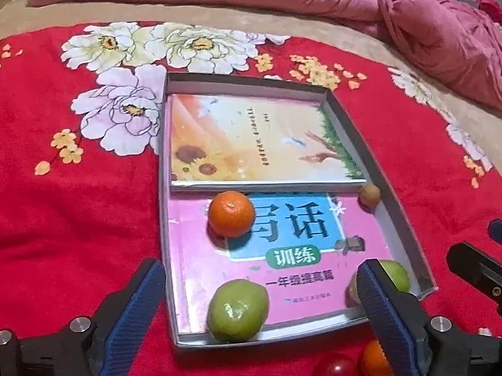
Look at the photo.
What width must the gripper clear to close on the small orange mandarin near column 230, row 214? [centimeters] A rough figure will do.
about 4 cm

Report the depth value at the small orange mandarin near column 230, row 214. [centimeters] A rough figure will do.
about 24 cm

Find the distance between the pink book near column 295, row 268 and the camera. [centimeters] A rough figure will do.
about 25 cm

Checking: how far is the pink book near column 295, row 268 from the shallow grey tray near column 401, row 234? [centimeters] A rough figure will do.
about 12 cm

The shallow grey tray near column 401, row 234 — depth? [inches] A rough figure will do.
about 11 in

